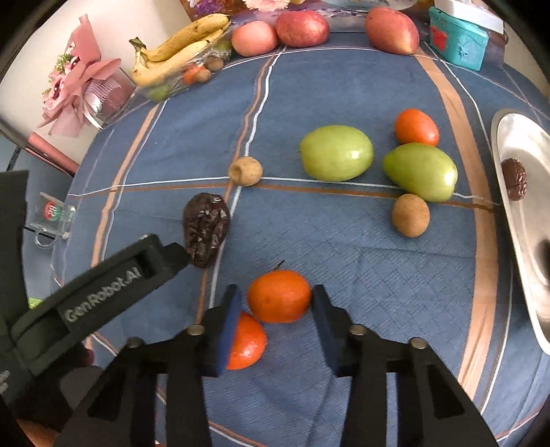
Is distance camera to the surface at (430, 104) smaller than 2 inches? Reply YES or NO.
NO

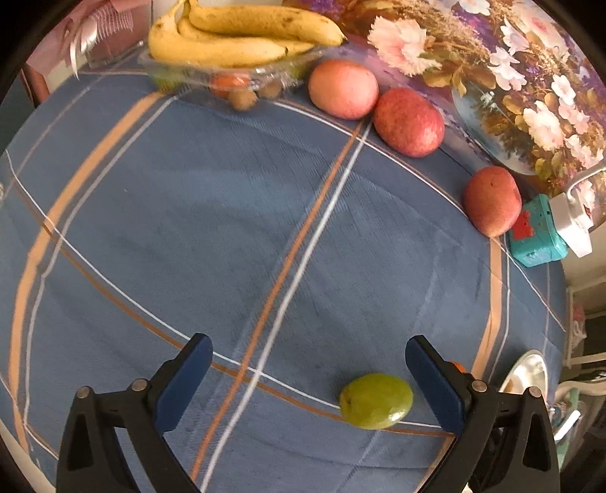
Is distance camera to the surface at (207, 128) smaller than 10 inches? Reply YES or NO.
YES

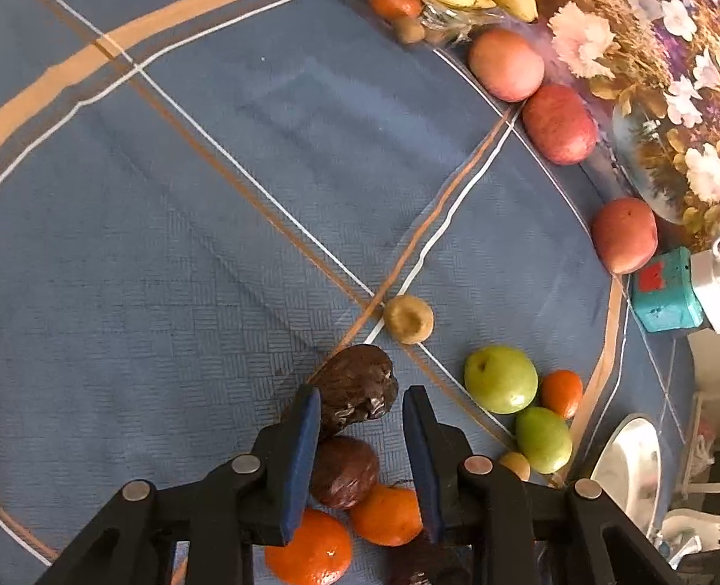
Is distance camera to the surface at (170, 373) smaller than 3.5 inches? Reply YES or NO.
NO

